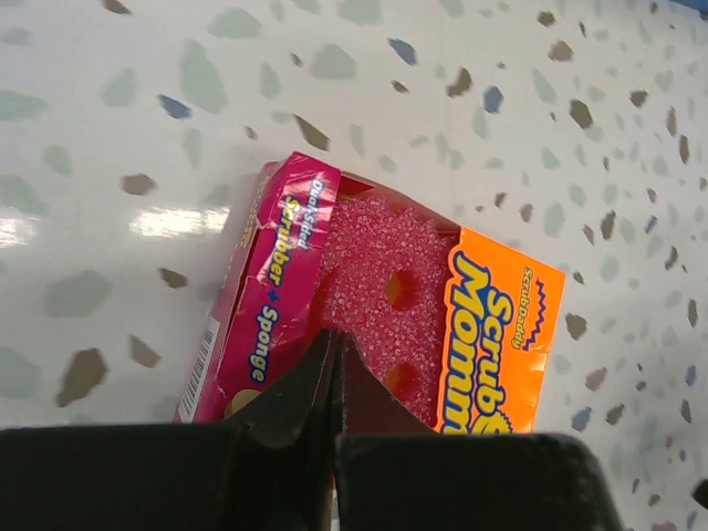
Taking 0.1 m as the threshold, is pixel x=687, y=251 beyond it from the camera? Reply YES or NO. YES
Estimate the true distance between pixel x=477, y=242 and pixel x=618, y=153. 0.176 m
Give the depth of pixel x=201, y=328 relative to the camera. 0.162 m
From the camera's point of view, which is nearer: pixel x=618, y=153 or pixel x=505, y=278? pixel x=505, y=278
Find the distance between pixel x=141, y=113 and the camera. 0.153 m
I'm wondering how far pixel x=141, y=113 is from pixel x=82, y=358. 0.088 m
Could you tell me how far apart pixel x=687, y=251 and pixel x=505, y=278 really are? 0.229 m
If I'm looking through this camera, how far away is pixel x=477, y=242? 0.165 m
